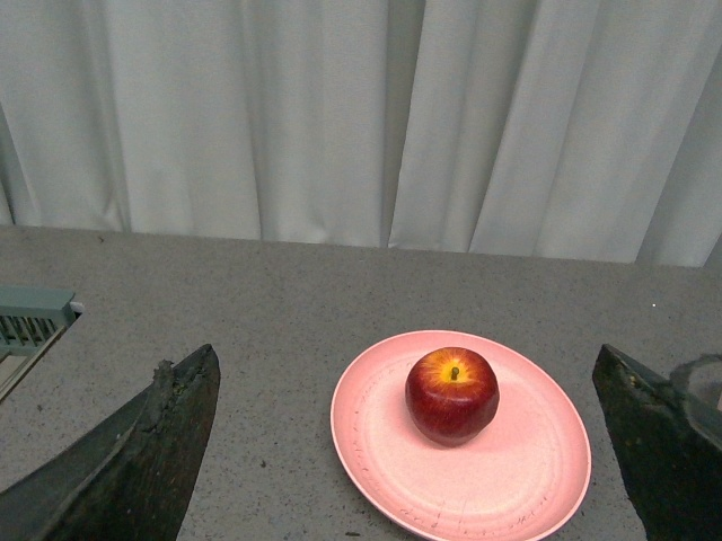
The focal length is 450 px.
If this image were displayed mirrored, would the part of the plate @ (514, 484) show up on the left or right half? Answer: left
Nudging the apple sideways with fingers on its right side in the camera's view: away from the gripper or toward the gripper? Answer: toward the gripper
